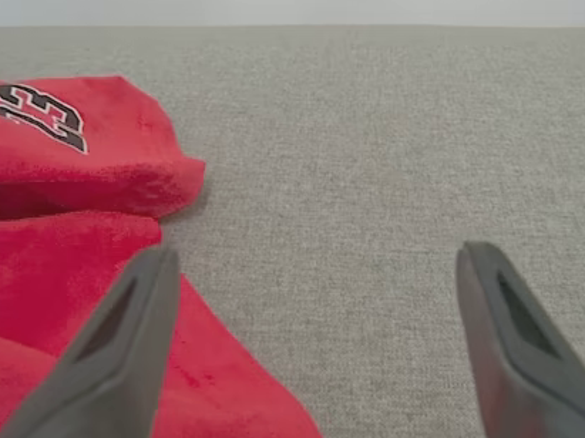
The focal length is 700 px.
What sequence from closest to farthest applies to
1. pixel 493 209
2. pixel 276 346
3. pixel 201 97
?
pixel 276 346 → pixel 493 209 → pixel 201 97

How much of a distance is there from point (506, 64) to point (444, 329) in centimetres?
21.0

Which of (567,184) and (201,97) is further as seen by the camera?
(201,97)

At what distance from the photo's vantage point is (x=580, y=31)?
440 millimetres

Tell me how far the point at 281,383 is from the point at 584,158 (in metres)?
0.169

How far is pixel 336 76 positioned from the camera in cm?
36.4

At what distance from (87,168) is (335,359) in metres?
0.097

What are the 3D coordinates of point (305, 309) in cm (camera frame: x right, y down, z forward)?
(0.5, 2.9, 22.3)

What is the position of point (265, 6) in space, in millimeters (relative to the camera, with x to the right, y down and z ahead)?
(-22, -184, 614)

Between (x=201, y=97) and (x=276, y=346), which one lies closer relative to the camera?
(x=276, y=346)

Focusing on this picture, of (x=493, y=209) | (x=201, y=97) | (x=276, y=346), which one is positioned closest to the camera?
(x=276, y=346)

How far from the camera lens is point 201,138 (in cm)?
31.0

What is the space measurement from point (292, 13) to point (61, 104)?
38.7 centimetres

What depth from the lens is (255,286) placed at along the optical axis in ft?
0.763

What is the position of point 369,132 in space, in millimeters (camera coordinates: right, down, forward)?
(34, -38, 307)

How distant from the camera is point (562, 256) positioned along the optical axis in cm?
23.7

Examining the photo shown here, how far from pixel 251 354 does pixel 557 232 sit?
120mm

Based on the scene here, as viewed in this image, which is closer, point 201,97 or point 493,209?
point 493,209

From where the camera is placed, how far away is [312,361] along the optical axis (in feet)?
0.677

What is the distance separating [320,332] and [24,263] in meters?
0.090

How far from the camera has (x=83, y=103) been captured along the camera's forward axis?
0.892 ft

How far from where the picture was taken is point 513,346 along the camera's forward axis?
0.088m

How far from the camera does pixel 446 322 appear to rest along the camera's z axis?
216 mm
